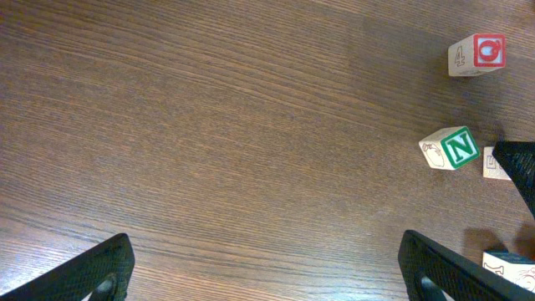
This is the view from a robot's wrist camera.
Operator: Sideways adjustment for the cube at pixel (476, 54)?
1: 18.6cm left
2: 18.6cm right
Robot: 2
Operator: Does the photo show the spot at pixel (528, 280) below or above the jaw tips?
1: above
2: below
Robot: 2
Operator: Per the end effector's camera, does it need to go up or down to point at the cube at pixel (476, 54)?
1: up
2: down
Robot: 1
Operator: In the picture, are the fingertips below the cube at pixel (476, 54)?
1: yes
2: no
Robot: 1
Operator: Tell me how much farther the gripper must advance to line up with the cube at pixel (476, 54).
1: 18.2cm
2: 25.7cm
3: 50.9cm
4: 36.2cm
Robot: 1
